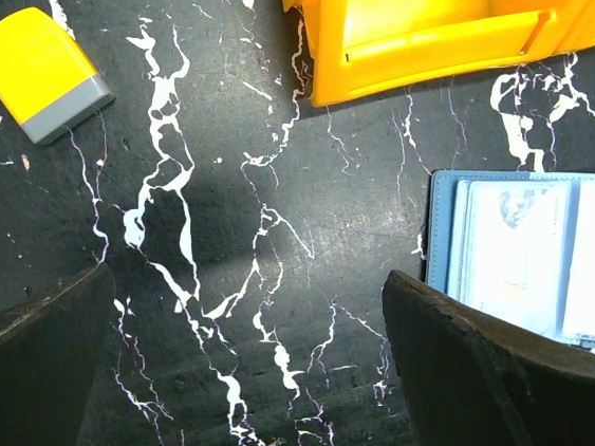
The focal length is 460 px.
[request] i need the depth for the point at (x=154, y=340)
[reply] About 0.247 m from the camera.
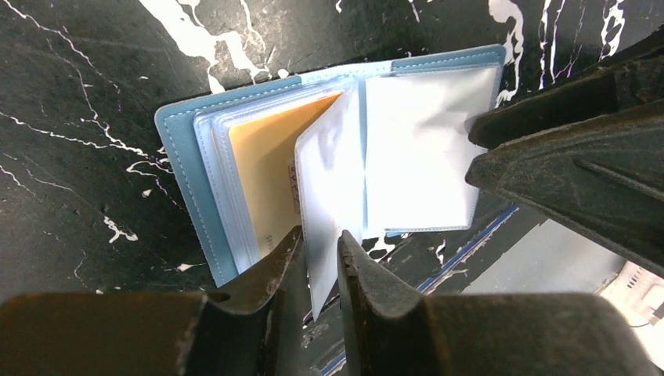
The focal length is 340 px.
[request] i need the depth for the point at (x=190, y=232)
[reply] About 0.151 m from the camera.
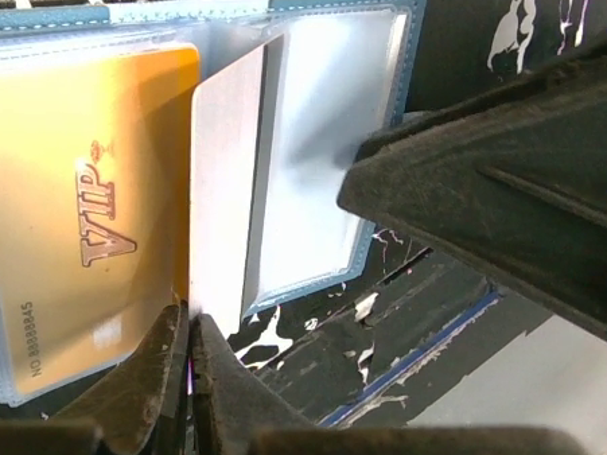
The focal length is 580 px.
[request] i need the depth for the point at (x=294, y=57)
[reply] About 0.159 m from the camera.
